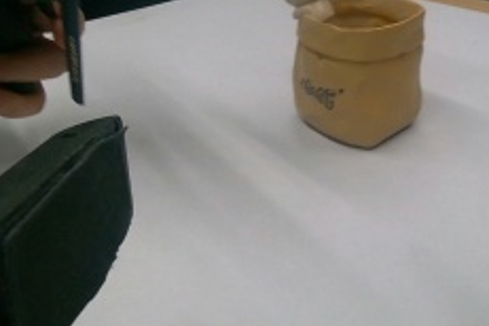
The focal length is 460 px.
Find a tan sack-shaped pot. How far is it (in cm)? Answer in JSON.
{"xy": [358, 56], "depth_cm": 25.5}
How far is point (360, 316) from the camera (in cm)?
18.3
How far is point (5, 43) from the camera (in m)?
0.257
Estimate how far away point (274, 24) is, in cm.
50.9
